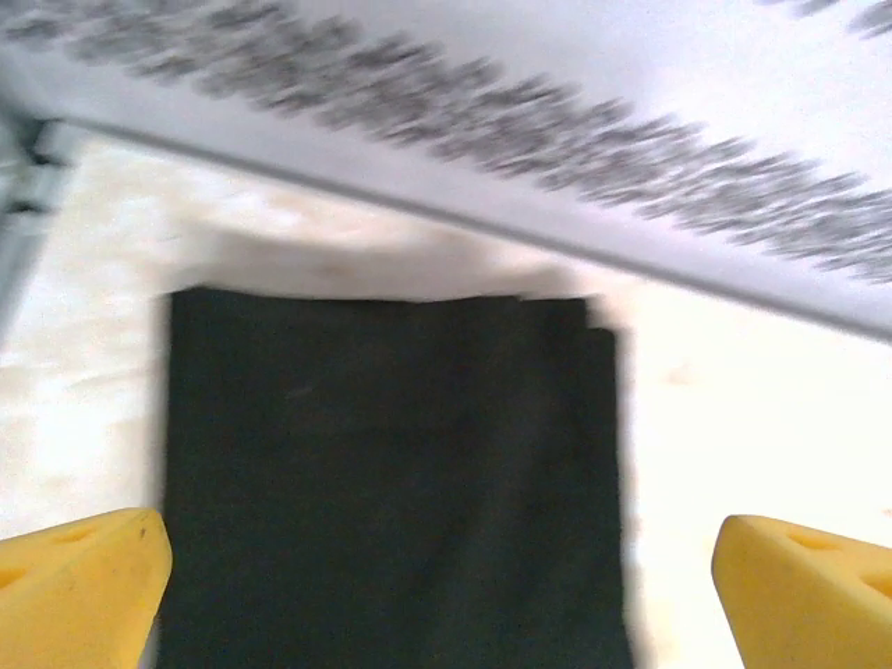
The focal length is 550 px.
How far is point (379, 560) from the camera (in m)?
0.25
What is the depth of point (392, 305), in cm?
29.5
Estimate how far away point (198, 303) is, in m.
0.28
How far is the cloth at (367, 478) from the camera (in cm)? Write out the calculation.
Real span: about 22.2 cm
Opposite edges: (166, 478), (616, 478)
Span in the image = 616 - 166 = 450 px
Distance = focal length * real span / span in the image = 550 * 22.2 / 450 = 27.1 cm
